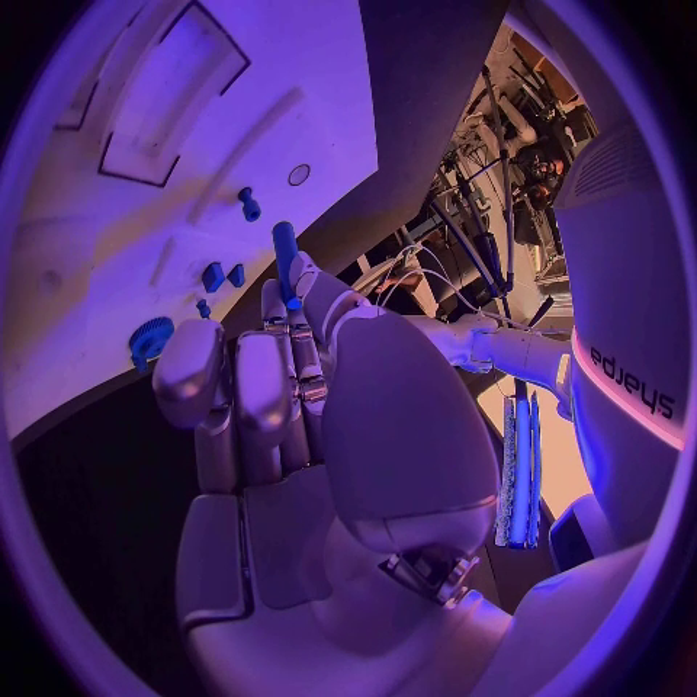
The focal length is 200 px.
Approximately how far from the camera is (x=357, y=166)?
0.20 m

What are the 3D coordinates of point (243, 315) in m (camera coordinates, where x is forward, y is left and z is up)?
(0.401, 0.223, 0.057)

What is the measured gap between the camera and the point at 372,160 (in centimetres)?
19.8

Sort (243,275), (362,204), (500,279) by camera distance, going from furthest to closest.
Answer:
1. (500,279)
2. (362,204)
3. (243,275)

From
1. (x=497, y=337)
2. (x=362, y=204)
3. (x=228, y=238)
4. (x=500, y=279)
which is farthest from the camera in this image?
(x=500, y=279)

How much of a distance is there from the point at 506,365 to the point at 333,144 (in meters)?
0.48

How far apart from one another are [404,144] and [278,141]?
0.602ft

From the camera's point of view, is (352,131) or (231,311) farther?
(231,311)

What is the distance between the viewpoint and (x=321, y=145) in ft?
0.45

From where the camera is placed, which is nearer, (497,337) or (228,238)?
(228,238)

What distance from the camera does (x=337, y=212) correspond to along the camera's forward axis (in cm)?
27.4

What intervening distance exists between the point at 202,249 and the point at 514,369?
56.7cm

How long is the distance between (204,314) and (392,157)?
0.969 feet

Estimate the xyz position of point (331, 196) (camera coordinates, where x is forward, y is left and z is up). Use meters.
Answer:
(0.223, 0.015, 0.156)

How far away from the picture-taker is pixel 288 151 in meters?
0.12

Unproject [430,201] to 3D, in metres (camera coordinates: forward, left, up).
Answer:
(0.501, -0.268, 0.361)

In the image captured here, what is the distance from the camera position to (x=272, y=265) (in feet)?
0.96

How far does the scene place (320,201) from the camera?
0.22 metres

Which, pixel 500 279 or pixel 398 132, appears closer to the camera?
pixel 398 132

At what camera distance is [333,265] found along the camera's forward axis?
1.737 feet

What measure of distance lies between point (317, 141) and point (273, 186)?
0.161 ft

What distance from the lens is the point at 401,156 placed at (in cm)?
22.0

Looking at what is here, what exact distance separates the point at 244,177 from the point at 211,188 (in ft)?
0.09
